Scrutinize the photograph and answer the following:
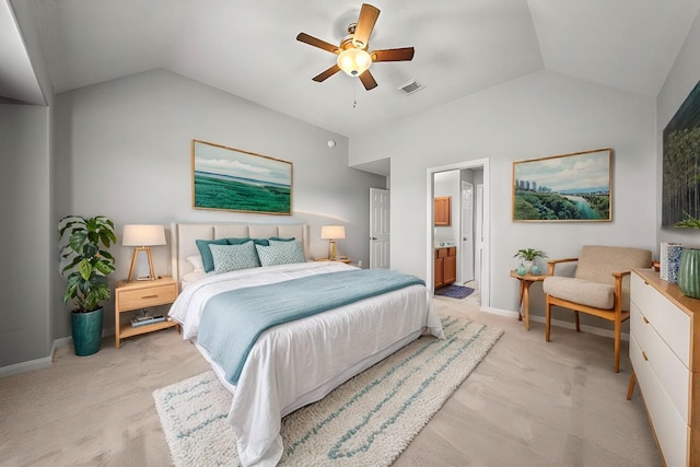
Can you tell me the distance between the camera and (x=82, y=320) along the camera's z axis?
97.3 inches

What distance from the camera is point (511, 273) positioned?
328 centimetres

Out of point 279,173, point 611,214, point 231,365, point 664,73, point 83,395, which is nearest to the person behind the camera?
point 231,365

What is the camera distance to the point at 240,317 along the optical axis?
1.73 metres

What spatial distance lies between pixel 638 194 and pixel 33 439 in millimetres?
5104

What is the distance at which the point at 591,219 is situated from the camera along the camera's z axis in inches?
118

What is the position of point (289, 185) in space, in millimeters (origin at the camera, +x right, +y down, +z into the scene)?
(-999, -792, 4508)

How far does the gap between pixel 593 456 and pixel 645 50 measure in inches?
115

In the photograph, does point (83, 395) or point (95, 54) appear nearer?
point (83, 395)

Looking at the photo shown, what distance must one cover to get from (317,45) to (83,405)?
315 cm

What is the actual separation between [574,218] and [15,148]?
5.37 m

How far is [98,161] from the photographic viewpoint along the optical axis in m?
2.88

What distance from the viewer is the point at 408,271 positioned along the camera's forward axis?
4656 millimetres

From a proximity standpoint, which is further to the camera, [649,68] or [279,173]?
[279,173]

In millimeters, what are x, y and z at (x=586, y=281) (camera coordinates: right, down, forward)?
(2255, 458, 2609)

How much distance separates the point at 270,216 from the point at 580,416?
3.98 meters

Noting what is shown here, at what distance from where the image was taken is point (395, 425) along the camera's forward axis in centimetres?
162

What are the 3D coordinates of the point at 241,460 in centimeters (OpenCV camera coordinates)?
(-53, 112, 135)

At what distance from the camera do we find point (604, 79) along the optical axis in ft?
9.16

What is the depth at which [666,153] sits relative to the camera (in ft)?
7.42

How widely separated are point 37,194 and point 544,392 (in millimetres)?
4288

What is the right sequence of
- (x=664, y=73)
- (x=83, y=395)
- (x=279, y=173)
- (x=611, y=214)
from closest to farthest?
(x=83, y=395) < (x=664, y=73) < (x=611, y=214) < (x=279, y=173)

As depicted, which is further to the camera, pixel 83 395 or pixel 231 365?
pixel 83 395
